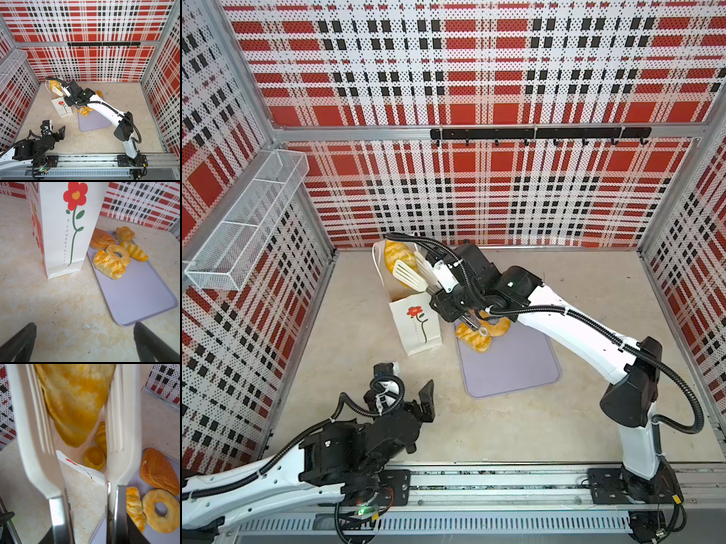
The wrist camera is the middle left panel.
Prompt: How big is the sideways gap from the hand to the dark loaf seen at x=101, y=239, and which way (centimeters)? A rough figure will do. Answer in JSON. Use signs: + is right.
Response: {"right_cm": 7}

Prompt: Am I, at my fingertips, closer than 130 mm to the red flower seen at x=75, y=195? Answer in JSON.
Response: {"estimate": false}

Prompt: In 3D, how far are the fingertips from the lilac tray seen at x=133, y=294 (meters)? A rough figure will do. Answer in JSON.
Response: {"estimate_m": 0.29}

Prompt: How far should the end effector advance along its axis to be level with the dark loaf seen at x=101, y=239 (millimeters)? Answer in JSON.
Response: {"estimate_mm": 341}

